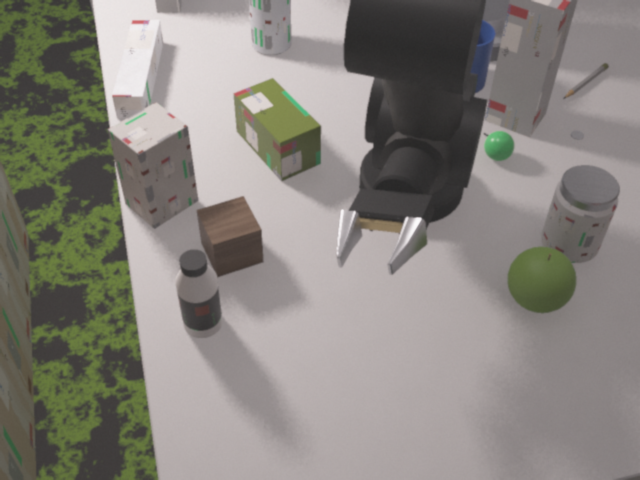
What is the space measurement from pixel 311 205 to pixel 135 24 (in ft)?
1.51

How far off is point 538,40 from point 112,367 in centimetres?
112.5

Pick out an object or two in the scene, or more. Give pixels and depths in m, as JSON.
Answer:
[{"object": "box", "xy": [154, 164], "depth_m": 1.015}, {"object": "jar", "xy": [581, 212], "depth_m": 0.986}]

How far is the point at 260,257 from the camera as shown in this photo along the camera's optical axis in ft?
3.42

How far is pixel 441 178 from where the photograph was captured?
0.96m

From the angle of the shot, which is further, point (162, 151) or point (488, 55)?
point (488, 55)

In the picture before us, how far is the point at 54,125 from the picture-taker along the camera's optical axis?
2271 millimetres

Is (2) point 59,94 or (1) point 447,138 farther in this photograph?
(2) point 59,94

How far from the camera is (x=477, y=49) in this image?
1216 millimetres

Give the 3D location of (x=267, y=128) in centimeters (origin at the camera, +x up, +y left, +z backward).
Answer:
(15.1, 7.1, -111.2)

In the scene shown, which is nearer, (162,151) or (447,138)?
(447,138)

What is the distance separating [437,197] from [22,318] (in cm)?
105.2

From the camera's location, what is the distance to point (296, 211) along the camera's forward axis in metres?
1.11

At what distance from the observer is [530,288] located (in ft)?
3.14

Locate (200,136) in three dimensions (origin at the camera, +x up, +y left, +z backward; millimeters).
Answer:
(153, 176, -1209)

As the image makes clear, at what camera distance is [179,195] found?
42.69 inches

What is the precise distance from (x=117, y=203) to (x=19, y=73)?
2.128 feet

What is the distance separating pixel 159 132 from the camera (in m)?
1.01
